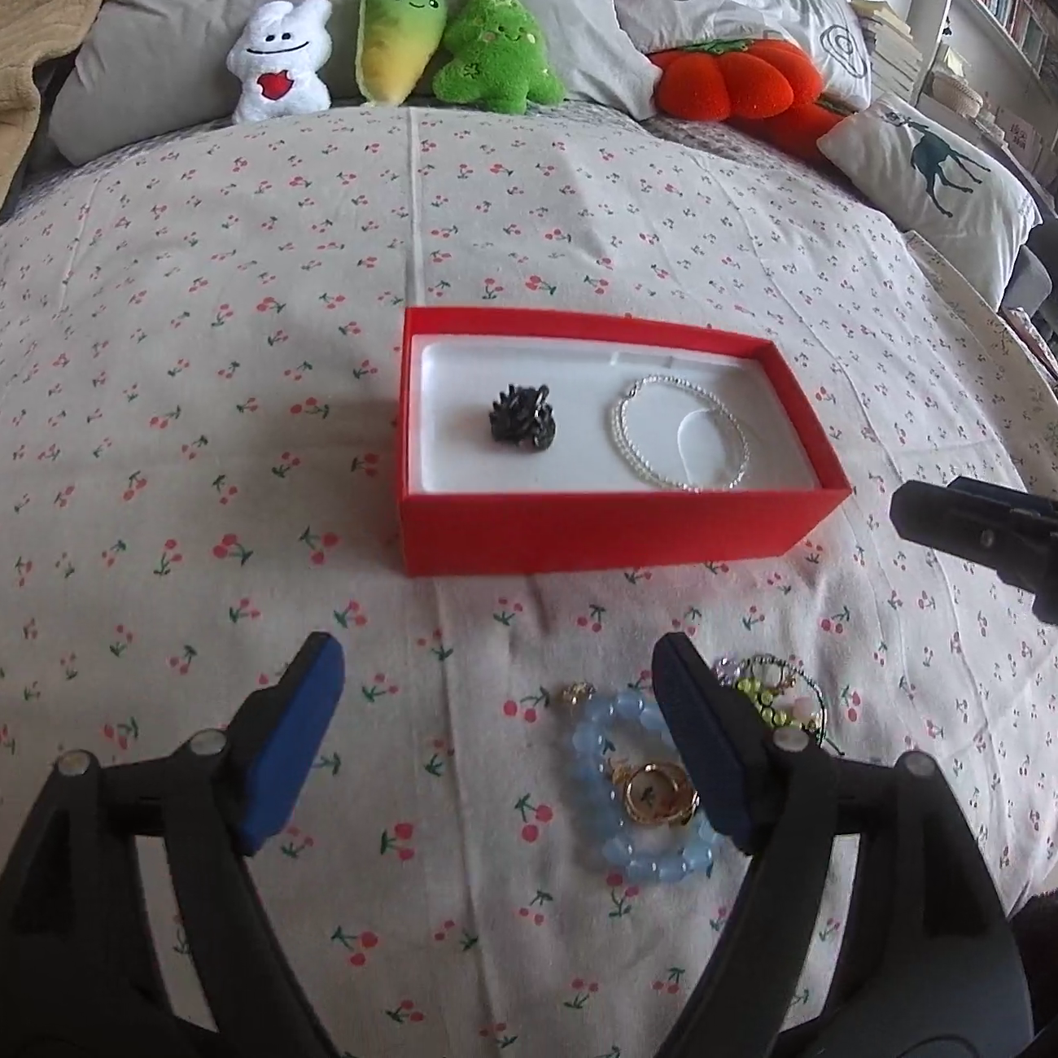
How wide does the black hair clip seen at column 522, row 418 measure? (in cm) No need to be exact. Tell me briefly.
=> About 2 cm, judging by the image.
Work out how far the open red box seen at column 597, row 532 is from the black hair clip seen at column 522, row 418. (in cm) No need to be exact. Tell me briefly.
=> It's about 5 cm.
